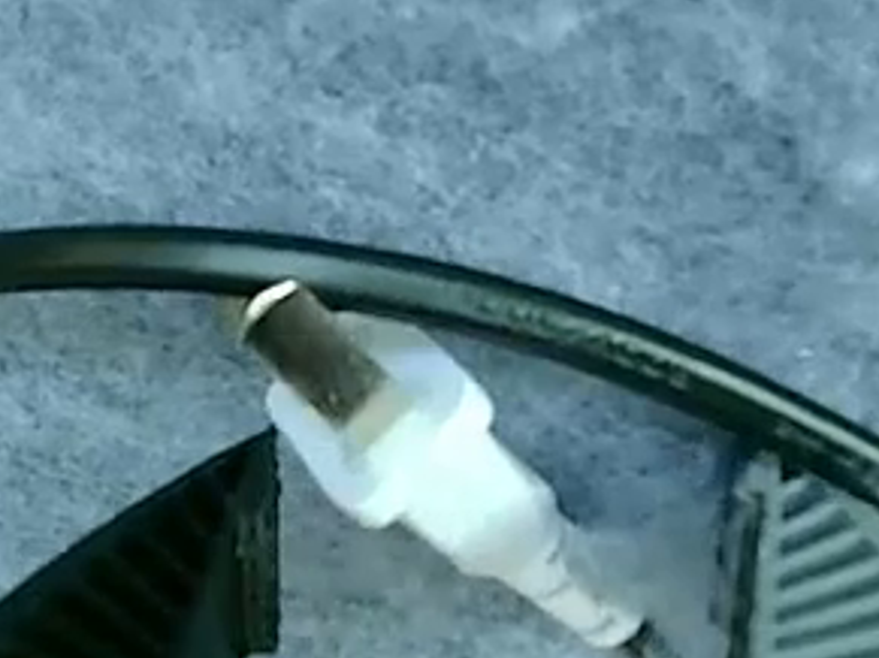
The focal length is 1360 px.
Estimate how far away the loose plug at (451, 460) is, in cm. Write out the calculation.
True span ~ 1.4 cm
Endpoints: (380, 526), (493, 422)
Span in the image = sqrt((493 - 380)**2 + (526 - 422)**2) = 154 px
Depth = focal length * true span / span in the image = 1360 * 1.4 / 154 = 12.4 cm
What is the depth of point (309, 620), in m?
0.15
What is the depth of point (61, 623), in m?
0.10
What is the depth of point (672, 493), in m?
0.13
